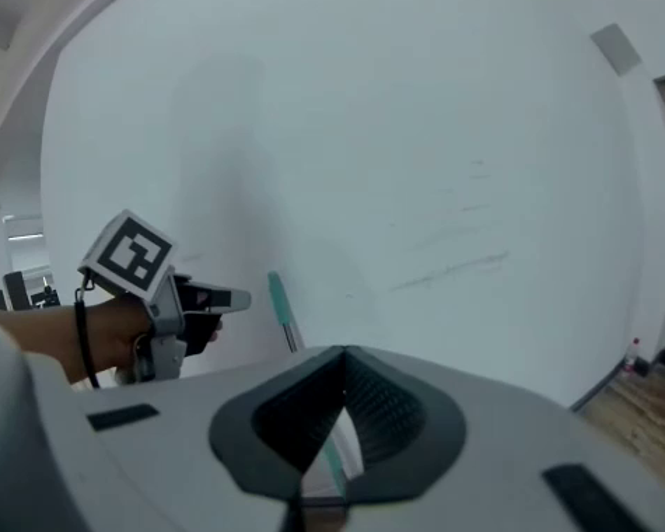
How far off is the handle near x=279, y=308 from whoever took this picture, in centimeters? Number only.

41.3

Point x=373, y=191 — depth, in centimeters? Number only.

36.3

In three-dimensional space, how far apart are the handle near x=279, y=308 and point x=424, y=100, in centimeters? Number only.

50.7

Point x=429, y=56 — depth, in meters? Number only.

0.289

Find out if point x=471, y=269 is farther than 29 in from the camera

no

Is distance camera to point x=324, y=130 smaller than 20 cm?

no

